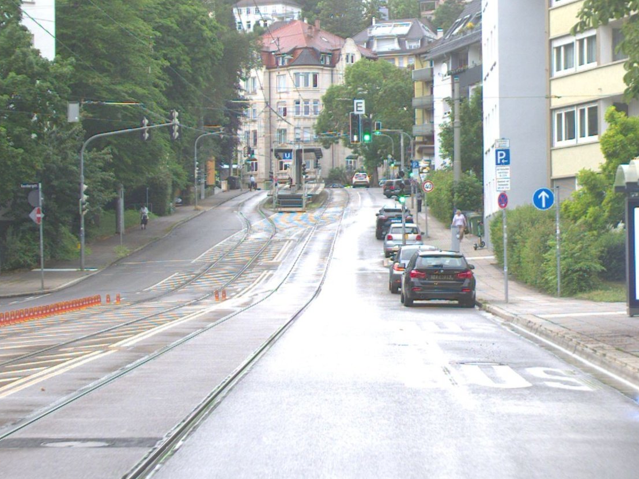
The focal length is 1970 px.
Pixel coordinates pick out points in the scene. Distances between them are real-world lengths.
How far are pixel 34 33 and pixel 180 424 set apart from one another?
61.8m

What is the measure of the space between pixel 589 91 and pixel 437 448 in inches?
2456

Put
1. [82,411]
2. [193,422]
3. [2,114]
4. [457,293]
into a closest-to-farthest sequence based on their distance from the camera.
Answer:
[193,422]
[82,411]
[457,293]
[2,114]

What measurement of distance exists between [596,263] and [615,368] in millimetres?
28045

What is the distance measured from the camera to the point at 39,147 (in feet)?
254

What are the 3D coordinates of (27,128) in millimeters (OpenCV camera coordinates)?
(-11309, -4294, 76851)

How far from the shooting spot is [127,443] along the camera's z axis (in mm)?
15680

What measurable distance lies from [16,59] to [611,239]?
31.9 metres

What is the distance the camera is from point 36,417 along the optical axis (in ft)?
58.9

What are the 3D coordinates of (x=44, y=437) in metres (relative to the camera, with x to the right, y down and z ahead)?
(-2.24, 1.60, 16.08)

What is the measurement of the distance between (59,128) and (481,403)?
6199cm

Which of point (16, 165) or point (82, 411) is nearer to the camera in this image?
point (82, 411)

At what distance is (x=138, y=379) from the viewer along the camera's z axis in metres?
23.1

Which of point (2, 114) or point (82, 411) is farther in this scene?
point (2, 114)

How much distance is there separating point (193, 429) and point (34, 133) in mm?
60749

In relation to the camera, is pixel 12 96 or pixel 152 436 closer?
pixel 152 436

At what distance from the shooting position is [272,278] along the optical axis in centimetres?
7383

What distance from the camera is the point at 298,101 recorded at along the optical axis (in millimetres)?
53941

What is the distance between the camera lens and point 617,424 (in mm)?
17395

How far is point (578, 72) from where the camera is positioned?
77.6 metres

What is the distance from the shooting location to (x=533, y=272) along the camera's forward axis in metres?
67.2

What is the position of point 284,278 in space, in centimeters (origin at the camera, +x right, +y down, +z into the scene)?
(-131, 145, 7385)

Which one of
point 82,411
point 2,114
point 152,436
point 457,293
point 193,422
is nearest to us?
point 152,436
